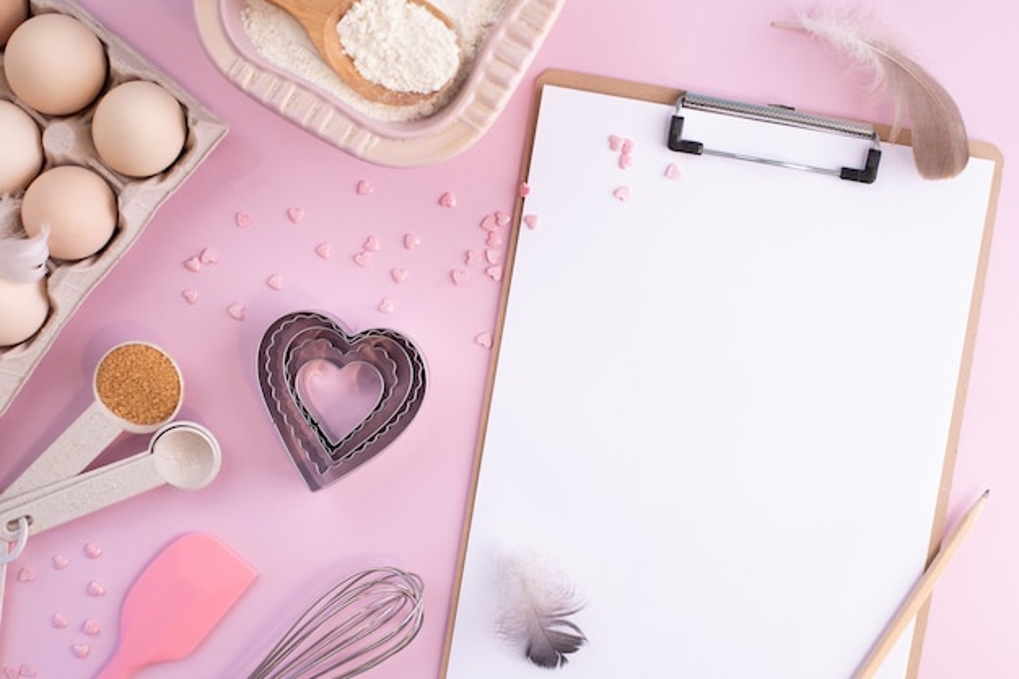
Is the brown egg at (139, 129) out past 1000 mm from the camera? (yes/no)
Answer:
no
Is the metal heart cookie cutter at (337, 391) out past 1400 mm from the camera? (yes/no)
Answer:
no
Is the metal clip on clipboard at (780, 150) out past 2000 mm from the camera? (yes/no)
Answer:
no
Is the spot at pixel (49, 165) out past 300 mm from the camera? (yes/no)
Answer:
yes
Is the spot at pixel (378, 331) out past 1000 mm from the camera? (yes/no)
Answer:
no
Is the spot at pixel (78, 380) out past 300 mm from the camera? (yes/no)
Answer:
yes
